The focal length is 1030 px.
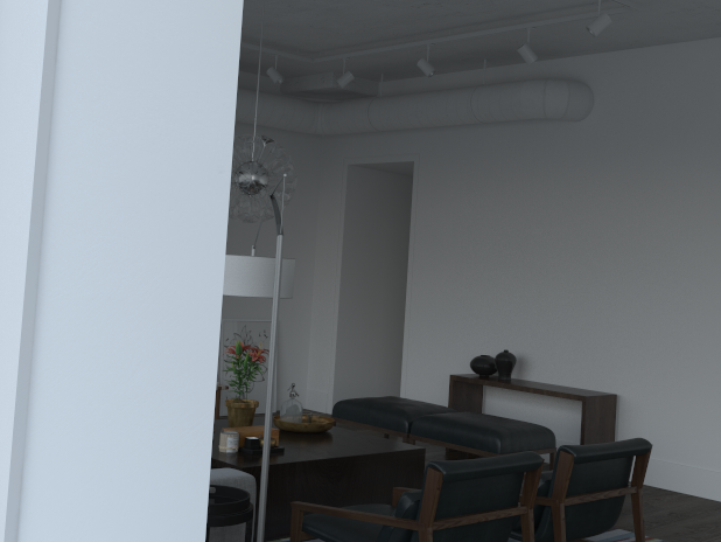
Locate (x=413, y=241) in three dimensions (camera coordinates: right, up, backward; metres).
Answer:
(0.49, 0.27, -9.43)

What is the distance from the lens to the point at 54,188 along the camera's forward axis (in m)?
1.66

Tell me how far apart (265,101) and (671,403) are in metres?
4.46

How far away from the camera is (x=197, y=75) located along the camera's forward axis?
1826mm

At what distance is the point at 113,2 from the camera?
5.62 ft

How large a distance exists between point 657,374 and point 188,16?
6.27 metres

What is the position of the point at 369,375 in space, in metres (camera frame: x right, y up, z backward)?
(0.09, -1.05, -10.49)

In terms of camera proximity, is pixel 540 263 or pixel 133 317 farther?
pixel 540 263

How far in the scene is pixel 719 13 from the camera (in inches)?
257

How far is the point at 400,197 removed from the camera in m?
10.7

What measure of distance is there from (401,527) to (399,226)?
663 centimetres

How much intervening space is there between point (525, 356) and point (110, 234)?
6.92 meters

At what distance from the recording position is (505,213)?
860 cm

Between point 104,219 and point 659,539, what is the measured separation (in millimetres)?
4989

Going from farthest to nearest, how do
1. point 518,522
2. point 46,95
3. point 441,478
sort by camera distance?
1. point 518,522
2. point 441,478
3. point 46,95

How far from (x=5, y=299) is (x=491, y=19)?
5189mm

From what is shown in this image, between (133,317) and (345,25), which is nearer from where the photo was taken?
(133,317)

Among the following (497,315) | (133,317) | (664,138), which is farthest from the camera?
(497,315)

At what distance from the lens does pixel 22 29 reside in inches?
103

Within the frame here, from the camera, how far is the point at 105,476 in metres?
1.75

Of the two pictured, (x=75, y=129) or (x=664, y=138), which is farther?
(x=664, y=138)

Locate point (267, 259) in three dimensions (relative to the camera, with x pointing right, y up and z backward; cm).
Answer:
(-46, 6, -517)

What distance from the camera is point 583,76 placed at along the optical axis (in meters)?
8.04
